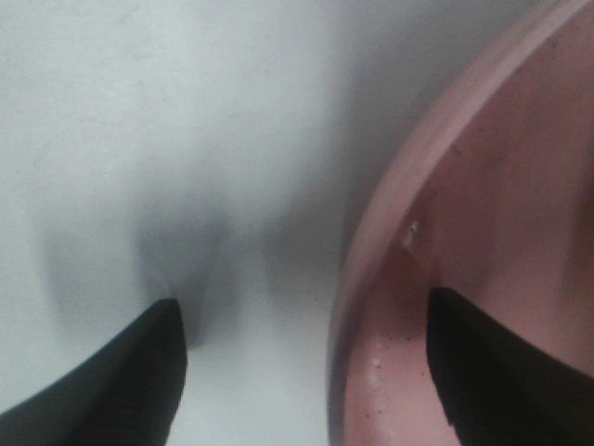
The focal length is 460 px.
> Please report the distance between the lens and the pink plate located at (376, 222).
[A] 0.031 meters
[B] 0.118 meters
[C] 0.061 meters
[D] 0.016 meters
[B]
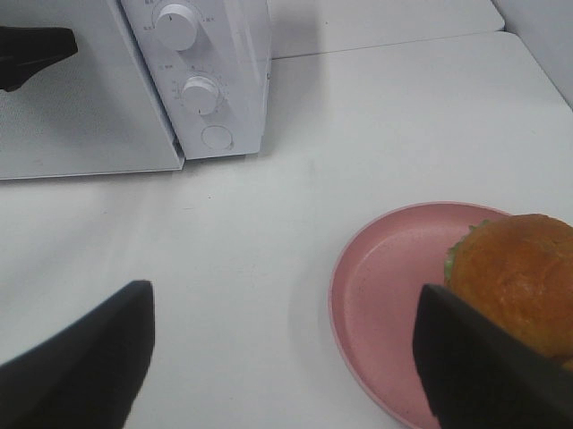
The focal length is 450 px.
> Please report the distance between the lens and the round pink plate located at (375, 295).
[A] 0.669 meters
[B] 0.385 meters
[B]
